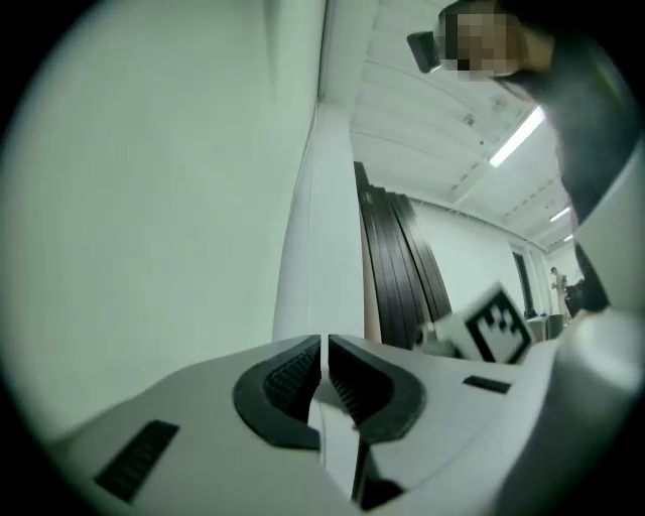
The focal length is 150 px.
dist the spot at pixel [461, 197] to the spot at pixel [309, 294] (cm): 296
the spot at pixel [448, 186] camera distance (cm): 196
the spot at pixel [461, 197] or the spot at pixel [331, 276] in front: spot at pixel [331, 276]
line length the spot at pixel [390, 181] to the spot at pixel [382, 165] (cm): 33
